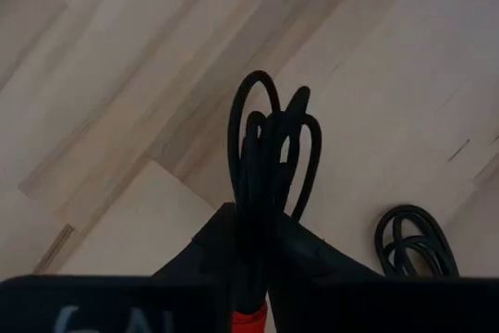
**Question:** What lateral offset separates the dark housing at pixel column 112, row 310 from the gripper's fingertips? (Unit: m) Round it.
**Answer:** 0.02 m to the left

